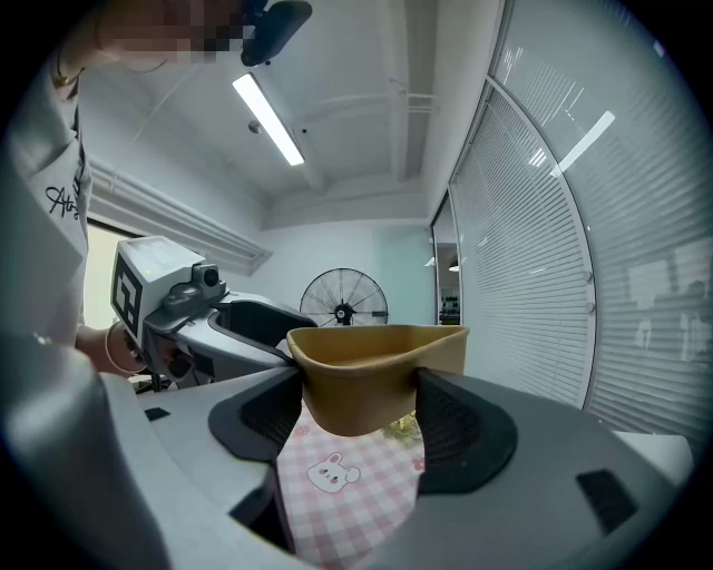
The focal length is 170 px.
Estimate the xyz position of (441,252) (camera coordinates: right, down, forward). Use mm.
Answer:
(1287, -486, 2422)

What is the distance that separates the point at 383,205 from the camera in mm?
2682

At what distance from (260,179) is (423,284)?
3408mm

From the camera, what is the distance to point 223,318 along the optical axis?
0.149 meters

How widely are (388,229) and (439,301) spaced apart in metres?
1.333

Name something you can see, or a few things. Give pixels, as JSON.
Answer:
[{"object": "fan", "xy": [343, 300]}]

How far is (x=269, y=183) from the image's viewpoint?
2.727 metres

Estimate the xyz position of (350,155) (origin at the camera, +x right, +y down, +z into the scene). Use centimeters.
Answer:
(-12.7, -209.9, 236.6)

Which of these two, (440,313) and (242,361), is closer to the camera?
(242,361)

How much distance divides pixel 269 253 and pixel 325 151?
201.2cm

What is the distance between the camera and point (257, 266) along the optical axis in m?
2.910

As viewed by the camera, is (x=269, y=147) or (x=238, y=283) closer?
(x=269, y=147)

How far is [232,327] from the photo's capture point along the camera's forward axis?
16.2cm

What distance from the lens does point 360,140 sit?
2.094m

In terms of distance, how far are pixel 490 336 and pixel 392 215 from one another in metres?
2.271

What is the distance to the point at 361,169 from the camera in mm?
2691

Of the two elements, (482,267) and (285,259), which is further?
(285,259)

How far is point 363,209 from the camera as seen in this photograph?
2727 mm
